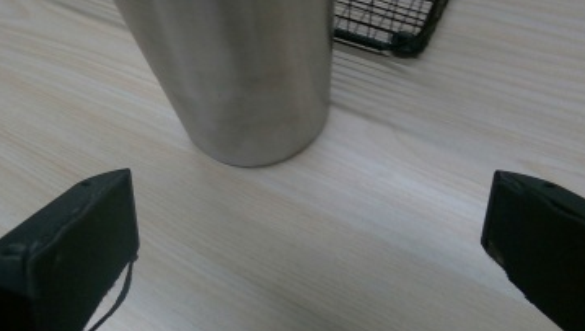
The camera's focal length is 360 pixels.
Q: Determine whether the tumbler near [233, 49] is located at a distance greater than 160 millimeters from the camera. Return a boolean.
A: false
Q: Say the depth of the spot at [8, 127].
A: 217 millimeters or so.
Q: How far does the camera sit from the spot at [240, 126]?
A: Somewhere near 163 millimeters.
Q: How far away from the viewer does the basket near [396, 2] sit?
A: Somewhere near 246 millimeters.
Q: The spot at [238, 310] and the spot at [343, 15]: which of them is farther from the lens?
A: The spot at [343, 15] lies farther out.
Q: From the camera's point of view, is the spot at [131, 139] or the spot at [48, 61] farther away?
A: That's the spot at [48, 61].
